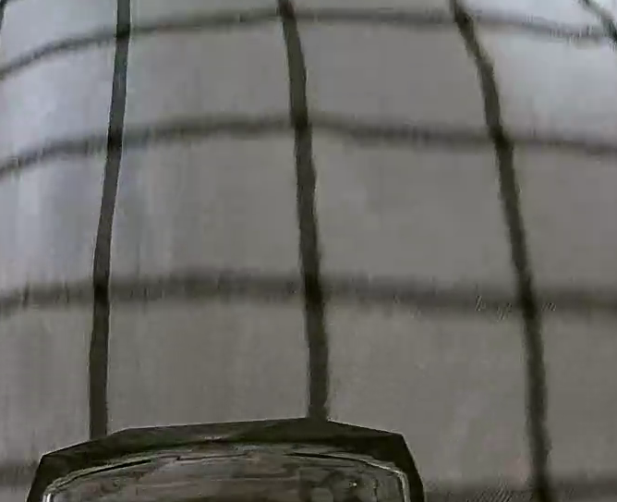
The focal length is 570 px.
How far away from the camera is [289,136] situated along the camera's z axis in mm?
171

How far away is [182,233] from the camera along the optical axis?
0.16 meters

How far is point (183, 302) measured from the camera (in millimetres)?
153

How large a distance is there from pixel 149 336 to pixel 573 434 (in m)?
0.12

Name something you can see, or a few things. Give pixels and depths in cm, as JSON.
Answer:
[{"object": "checked cloth", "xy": [324, 202], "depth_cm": 16.1}]

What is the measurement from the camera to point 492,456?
13.3cm

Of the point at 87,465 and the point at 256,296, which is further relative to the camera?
the point at 256,296

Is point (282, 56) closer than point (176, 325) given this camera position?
No

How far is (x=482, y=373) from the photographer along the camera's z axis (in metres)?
0.14

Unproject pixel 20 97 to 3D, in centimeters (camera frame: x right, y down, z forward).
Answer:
(-10.3, -6.4, 19.1)

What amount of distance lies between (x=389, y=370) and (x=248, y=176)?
0.07 meters

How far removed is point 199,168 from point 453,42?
9.5 centimetres

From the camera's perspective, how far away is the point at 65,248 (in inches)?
6.41

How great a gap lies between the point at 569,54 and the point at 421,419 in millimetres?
138

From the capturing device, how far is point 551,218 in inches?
6.15

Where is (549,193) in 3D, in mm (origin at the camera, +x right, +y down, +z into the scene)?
(71, -21, 159)

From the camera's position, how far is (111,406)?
144 millimetres

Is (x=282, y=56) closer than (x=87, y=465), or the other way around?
(x=87, y=465)
